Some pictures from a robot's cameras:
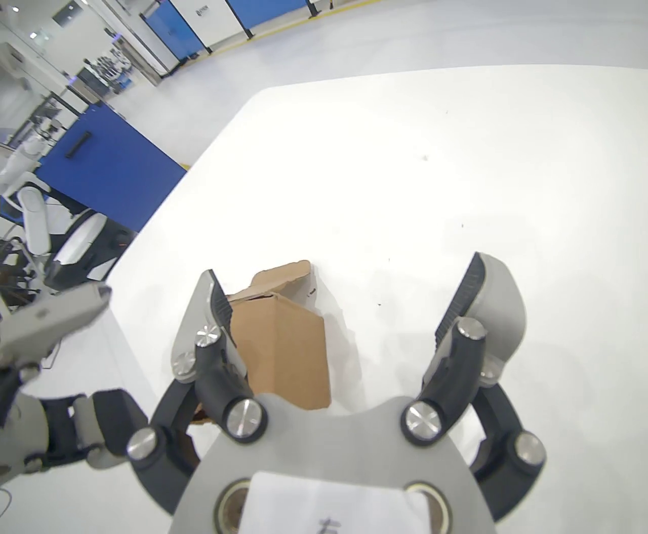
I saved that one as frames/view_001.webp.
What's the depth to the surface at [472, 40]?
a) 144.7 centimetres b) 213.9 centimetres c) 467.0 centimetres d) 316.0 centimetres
a
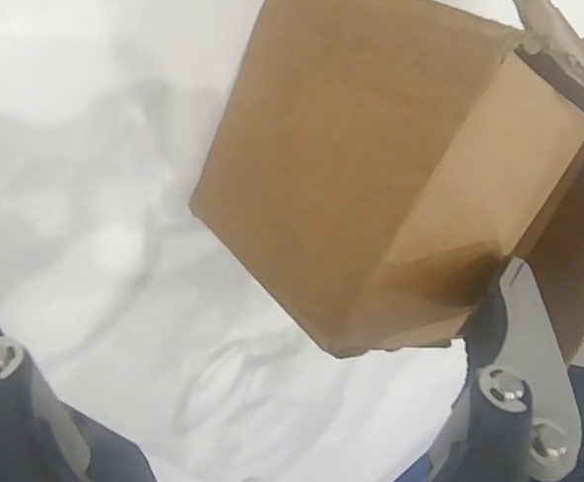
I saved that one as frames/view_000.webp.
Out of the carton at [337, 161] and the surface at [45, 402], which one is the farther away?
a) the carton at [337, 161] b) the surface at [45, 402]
a
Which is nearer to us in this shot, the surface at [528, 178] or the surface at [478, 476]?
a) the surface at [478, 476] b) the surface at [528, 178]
a
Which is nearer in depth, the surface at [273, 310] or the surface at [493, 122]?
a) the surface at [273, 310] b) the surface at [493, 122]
b
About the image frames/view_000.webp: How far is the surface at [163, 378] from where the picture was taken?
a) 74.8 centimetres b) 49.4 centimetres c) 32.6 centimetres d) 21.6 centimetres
d
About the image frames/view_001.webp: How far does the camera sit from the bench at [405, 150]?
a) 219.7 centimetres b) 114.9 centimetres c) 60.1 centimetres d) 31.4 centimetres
d
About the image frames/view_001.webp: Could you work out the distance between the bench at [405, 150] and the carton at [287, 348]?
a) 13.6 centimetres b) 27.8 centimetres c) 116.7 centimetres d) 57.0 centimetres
b
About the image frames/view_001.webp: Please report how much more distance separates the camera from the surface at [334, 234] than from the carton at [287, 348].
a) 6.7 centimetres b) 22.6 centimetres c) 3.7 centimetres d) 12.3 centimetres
d
